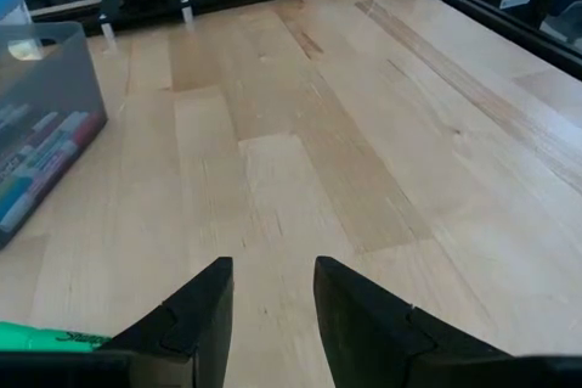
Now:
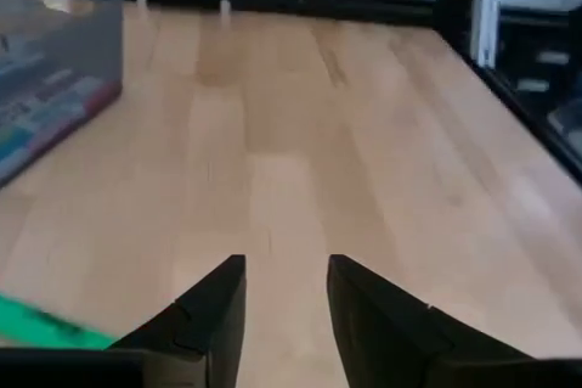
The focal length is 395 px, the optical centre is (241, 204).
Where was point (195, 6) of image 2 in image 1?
[159, 22]
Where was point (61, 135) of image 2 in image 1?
[60, 174]
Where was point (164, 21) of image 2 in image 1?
[134, 44]
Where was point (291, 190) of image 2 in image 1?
[287, 166]
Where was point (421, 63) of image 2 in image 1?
[392, 12]
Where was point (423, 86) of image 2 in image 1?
[399, 33]
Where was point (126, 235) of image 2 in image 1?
[139, 248]
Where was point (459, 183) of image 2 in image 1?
[456, 114]
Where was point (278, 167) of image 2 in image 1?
[271, 147]
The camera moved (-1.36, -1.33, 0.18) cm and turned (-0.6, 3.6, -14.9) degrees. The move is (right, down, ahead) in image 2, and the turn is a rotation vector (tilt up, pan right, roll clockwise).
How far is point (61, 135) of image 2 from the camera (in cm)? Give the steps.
Match in image 1: (60, 174)
Lens distortion: small
Corrected for the turn = (60, 174) rotated by (0.6, -3.6, 14.9) degrees = (44, 119)
Disparity in x = 44 - 61 = -17 px
Pixels from centre = 44 - 241 = -197 px
Depth = (focal length · move right - pixels from centre · move ahead) / disparity = (395 · (-1.36) - (-197) · 0.18) / (-17) = (-537.2 - (-35.46)) / (-17) = -501.74 / (-17) = 29.5 cm
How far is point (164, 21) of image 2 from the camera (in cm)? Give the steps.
Match in image 1: (134, 44)
Lens distortion: small
Corrected for the turn = (134, 44) rotated by (0.6, -3.6, 14.9) degrees = (153, 11)
Disparity in x = 153 - 164 = -11 px
Pixels from centre = 153 - 241 = -88 px
Depth = (focal length · move right - pixels from centre · move ahead) / disparity = (395 · (-1.36) - (-88) · 0.18) / (-11) = (-537.2 - (-15.84)) / (-11) = -521.36 / (-11) = 47.4 cm
